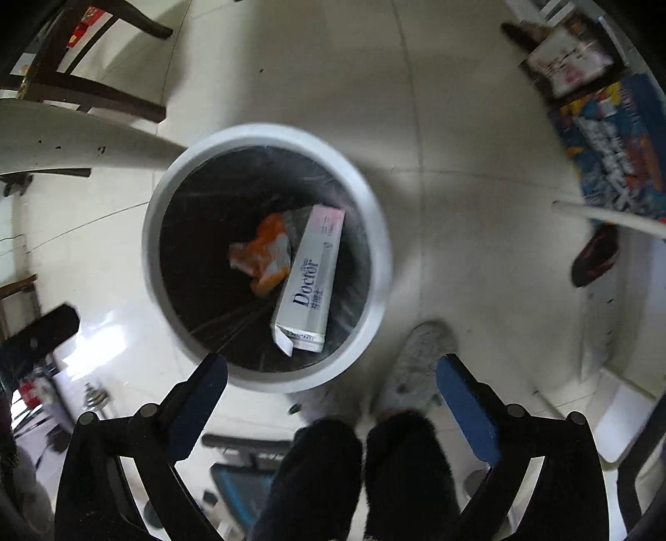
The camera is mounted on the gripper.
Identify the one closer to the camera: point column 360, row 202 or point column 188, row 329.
Point column 360, row 202.
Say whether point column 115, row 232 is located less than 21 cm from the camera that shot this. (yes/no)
No.
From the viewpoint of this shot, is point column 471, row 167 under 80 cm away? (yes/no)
Yes.
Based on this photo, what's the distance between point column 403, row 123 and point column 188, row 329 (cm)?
48 cm.
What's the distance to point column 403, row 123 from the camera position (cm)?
39 cm.
